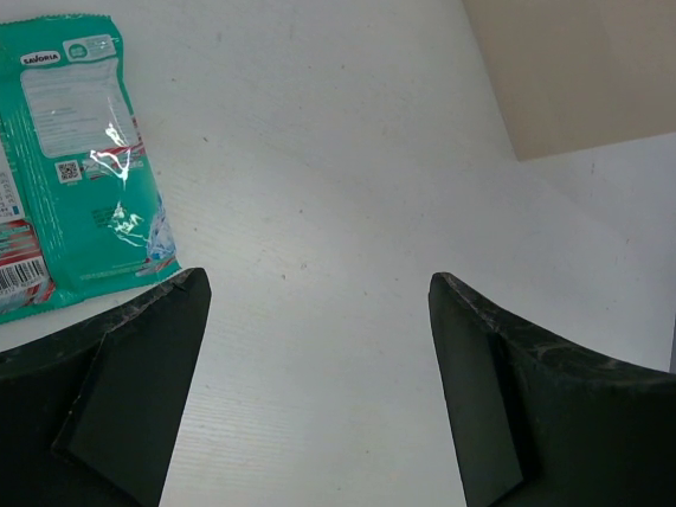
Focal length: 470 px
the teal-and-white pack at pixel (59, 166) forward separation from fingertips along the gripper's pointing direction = 11.9 centimeters
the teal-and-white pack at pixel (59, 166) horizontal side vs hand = left
